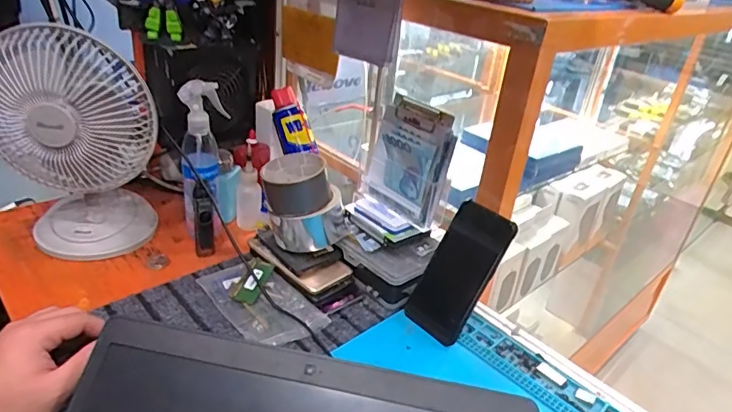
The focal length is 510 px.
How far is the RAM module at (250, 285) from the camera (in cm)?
62.4
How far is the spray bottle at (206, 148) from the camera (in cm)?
67.9
